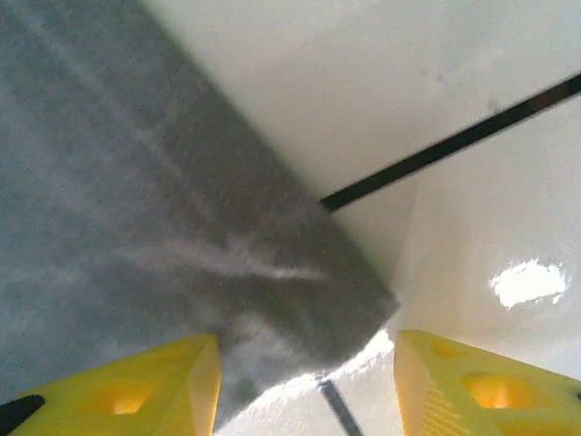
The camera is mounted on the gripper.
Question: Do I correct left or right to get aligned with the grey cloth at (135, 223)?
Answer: For the grey cloth at (135, 223), it's left.

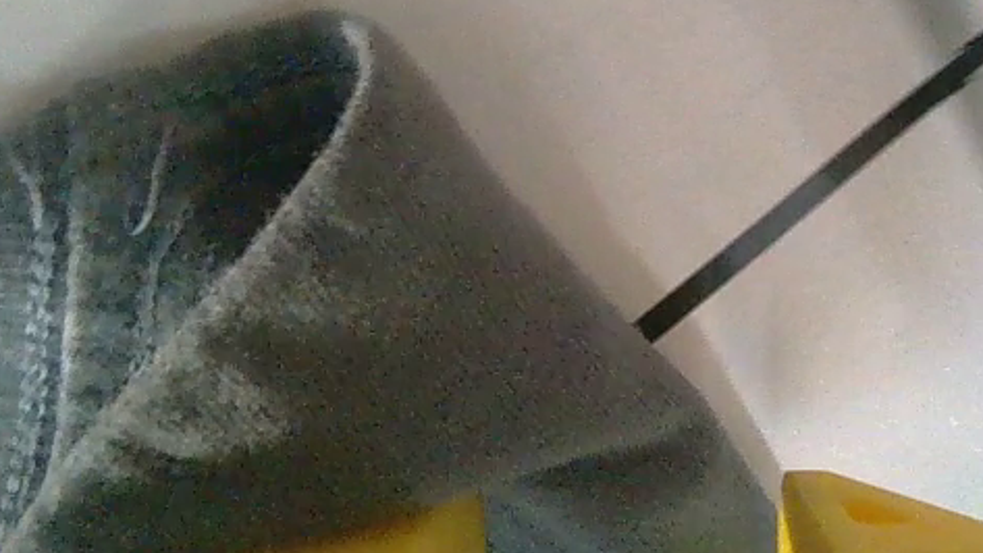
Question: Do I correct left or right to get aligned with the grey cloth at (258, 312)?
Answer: For the grey cloth at (258, 312), it's left.

